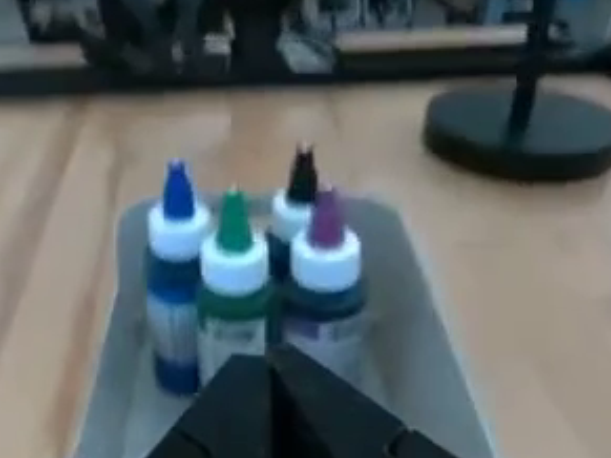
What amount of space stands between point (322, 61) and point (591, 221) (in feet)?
1.093

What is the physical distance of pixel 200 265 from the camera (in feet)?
0.941

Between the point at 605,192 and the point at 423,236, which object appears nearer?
the point at 423,236

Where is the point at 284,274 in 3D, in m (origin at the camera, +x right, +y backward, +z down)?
(-0.010, -0.292, 0.019)

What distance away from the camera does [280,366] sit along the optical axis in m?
0.095

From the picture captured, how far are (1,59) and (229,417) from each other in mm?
769

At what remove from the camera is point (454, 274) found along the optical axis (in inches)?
17.14

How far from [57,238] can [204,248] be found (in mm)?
227

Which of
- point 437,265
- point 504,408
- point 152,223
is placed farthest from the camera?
point 437,265

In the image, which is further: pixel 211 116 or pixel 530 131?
pixel 211 116

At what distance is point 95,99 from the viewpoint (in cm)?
68.4

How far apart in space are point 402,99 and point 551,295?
31.8 centimetres

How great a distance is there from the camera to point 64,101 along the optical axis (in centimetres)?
68.3

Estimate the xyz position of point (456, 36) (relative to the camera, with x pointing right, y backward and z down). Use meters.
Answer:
(0.171, -0.835, -0.223)

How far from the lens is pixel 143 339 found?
13.44 inches

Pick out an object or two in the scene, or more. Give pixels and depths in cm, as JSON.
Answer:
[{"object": "tray", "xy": [429, 366], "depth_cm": 28.5}]

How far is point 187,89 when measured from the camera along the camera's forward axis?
711 mm

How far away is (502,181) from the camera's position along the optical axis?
546mm
